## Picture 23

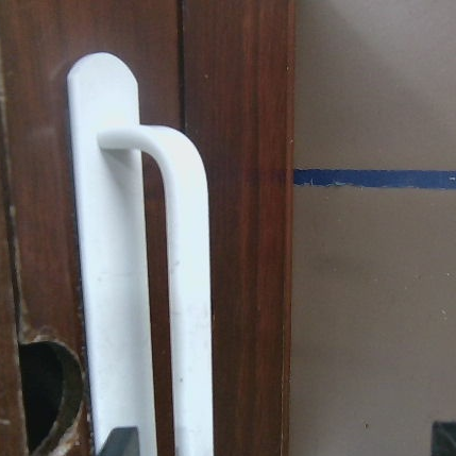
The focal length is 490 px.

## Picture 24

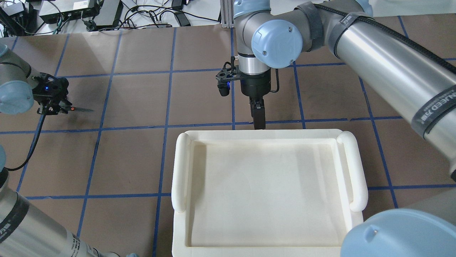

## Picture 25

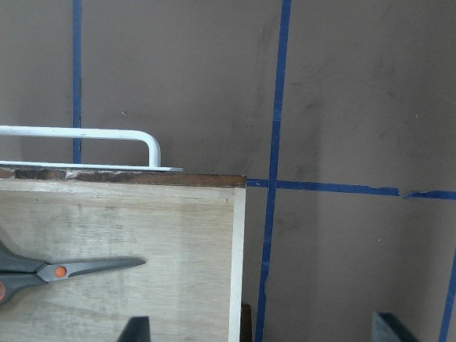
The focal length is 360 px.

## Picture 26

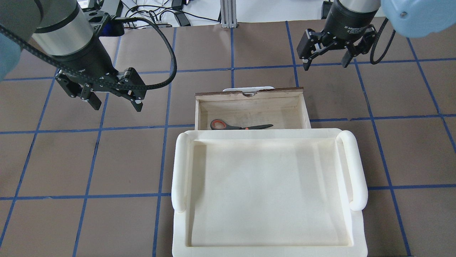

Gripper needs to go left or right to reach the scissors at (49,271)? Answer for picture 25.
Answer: left
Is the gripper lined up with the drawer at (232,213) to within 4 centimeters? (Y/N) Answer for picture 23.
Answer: N
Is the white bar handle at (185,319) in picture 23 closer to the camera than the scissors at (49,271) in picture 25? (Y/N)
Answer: Y
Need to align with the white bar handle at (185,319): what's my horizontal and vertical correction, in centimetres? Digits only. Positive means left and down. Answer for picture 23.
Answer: (3.0, -4.0)
